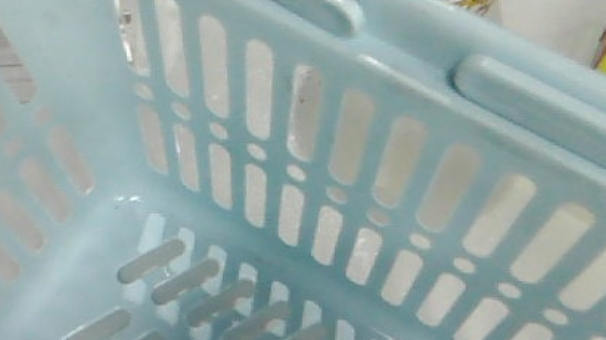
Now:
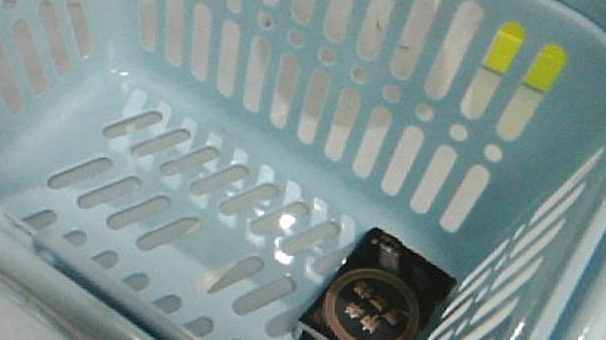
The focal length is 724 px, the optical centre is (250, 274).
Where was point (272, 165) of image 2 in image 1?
[318, 301]
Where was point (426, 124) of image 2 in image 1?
[512, 300]
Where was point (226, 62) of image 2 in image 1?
[253, 198]
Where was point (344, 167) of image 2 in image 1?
[406, 312]
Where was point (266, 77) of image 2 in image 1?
[303, 220]
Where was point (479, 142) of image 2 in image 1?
[584, 331]
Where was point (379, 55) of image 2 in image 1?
[447, 229]
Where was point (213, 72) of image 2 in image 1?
[238, 203]
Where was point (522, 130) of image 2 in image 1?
out of view
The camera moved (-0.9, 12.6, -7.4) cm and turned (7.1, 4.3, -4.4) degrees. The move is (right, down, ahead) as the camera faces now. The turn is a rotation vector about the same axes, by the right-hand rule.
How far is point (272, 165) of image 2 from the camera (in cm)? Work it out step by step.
Match in image 1: (318, 301)
Lens distortion: small
With the camera's turn undone = (318, 301) rotated by (-7.1, -4.3, 4.4) degrees = (258, 394)
Parallax in y = 394 − 165 = 229 px
Pixels from centre = 394 − 274 = 120 px
Depth = (focal length × move down − pixels from centre × move ahead) ÷ parallax = (724 × 12.6 − 120 × (-7.4)) ÷ 229 = (9122.4 − (-888)) ÷ 229 = 10010.4 ÷ 229 = 43.7 cm
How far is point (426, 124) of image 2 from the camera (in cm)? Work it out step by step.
Match in image 1: (512, 300)
Lens distortion: small
With the camera's turn undone = (512, 300) rotated by (-7.1, -4.3, 4.4) degrees = (449, 407)
Parallax in y = 407 − 124 = 283 px
Pixels from centre = 407 − 274 = 133 px
Depth = (focal length × move down − pixels from centre × move ahead) ÷ parallax = (724 × 12.6 − 133 × (-7.4)) ÷ 283 = (9122.4 − (-984.2)) ÷ 283 = 10106.6 ÷ 283 = 35.7 cm
